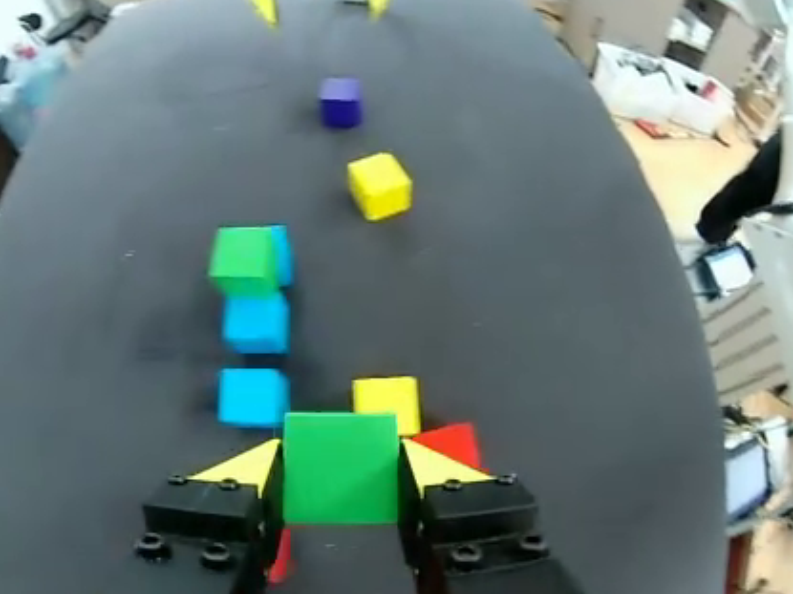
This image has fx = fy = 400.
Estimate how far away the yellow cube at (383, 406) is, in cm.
20.9
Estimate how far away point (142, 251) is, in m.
0.29
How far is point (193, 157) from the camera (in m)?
0.33
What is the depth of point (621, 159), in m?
0.30
